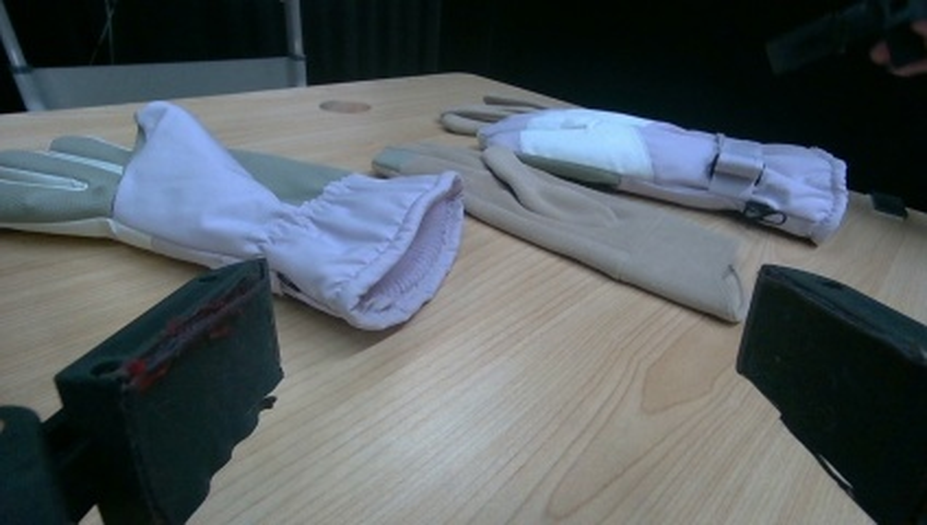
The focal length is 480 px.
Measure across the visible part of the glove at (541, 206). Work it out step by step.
Physical size ≈ 23.4 cm
Endpoints: (388, 146), (741, 285)
Apparent size = √((741 − 388)² + (285 − 146)²) = 379 px
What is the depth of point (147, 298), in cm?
19.8
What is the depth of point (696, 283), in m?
0.241
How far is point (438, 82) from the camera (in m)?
0.607
